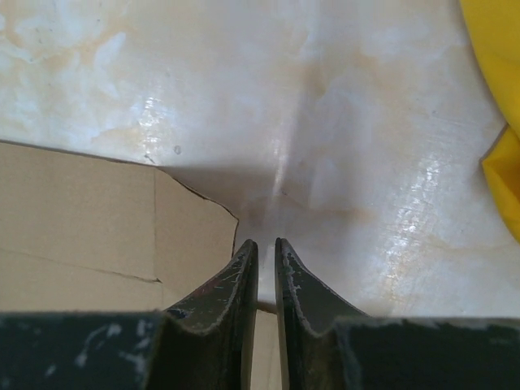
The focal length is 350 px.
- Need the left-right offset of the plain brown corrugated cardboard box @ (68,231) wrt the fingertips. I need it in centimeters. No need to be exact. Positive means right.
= -10
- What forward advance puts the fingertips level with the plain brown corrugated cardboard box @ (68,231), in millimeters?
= 20
